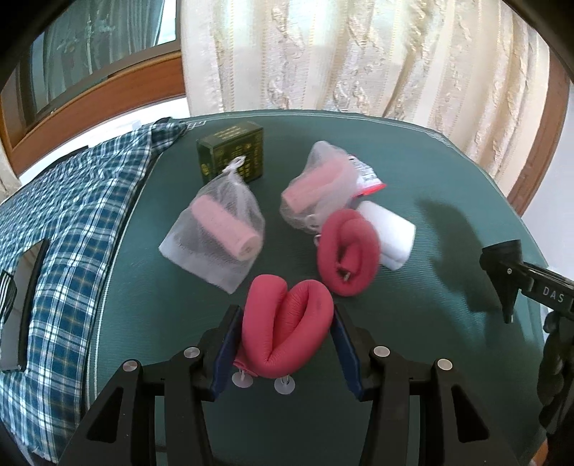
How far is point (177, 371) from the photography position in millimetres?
60

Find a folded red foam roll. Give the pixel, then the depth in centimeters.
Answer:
[287, 329], 9.9 centimeters

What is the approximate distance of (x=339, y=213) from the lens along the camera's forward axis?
16.3cm

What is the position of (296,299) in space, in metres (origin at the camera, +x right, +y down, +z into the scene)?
(0.004, 0.023, 0.106)

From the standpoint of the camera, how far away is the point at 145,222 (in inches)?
8.41

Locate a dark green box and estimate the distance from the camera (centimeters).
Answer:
(231, 152), 19.7 centimeters

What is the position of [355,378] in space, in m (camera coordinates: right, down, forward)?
(0.023, 0.044, 0.065)

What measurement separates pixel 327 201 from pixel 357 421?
0.568ft

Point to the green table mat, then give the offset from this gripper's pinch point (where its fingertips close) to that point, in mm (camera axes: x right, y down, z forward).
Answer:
[412,322], offset (104, 25, 28)

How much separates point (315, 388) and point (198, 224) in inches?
5.96

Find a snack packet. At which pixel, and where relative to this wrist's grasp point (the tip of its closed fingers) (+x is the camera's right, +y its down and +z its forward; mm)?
(366, 177), offset (91, -121, 105)

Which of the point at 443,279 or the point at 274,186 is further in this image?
the point at 274,186

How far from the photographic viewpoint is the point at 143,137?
0.847 feet

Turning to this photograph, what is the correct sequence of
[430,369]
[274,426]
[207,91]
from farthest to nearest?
[207,91]
[274,426]
[430,369]

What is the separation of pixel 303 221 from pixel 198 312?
11.3cm

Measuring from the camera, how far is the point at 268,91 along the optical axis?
40.5 cm

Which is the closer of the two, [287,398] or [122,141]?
[287,398]

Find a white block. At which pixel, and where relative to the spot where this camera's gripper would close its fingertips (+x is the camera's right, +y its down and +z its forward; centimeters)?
(389, 233), offset (8.8, -5.1, 4.7)

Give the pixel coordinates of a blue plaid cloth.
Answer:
[64, 215]

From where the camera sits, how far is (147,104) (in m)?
0.362

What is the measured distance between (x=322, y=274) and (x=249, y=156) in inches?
5.79

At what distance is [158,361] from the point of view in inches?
5.14

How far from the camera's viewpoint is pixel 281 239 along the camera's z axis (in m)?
0.204
